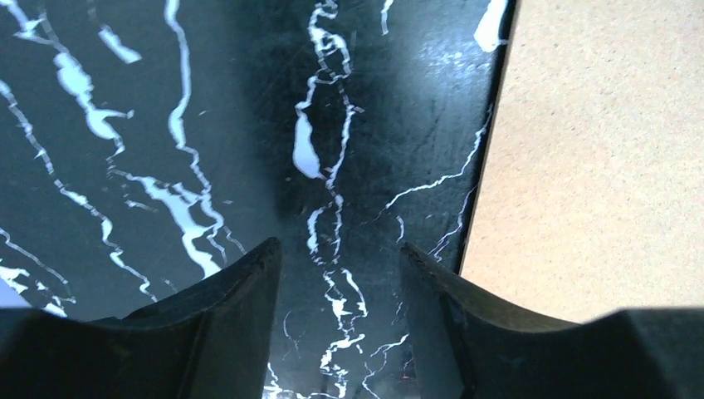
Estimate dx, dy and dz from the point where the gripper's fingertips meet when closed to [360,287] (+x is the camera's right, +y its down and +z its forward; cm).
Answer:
(1.0, 2.6, 3.6)

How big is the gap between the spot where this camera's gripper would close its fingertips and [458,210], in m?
0.053

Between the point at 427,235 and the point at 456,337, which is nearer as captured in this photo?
the point at 456,337

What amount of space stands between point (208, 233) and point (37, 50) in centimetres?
8.3

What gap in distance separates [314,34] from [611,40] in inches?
3.60

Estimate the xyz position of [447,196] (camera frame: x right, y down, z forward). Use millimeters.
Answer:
(42, -3, 148)

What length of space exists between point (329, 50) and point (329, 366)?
0.676ft

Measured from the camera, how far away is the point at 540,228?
161mm

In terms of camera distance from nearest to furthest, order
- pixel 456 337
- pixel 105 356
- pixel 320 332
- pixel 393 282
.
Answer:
pixel 105 356
pixel 456 337
pixel 393 282
pixel 320 332

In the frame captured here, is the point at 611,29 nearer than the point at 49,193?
Yes

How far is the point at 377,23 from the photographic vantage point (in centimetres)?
10.4

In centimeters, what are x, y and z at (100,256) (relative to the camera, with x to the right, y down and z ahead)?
(-11.1, 2.4, 16.1)

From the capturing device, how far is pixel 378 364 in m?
0.243

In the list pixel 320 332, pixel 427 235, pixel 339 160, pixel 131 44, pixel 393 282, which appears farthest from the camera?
pixel 320 332

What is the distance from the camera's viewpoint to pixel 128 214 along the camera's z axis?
0.479 feet

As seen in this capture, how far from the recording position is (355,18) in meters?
0.103

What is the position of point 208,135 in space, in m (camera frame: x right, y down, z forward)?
(-0.047, -0.024, 0.124)

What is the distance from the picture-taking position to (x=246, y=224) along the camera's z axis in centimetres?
15.3

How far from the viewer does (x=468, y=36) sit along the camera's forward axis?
0.107m

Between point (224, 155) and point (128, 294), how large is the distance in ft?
0.347

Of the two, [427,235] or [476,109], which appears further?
[427,235]

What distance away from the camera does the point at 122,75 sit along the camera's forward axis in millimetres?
109

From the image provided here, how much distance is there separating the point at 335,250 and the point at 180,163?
0.075m

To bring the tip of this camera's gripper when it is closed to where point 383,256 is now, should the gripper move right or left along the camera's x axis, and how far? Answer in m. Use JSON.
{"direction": "right", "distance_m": 0.020}

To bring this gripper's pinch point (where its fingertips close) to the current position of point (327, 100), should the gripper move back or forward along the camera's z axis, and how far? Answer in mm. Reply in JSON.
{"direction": "back", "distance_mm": 31}

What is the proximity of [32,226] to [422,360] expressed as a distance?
0.534ft

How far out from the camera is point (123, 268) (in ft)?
0.550
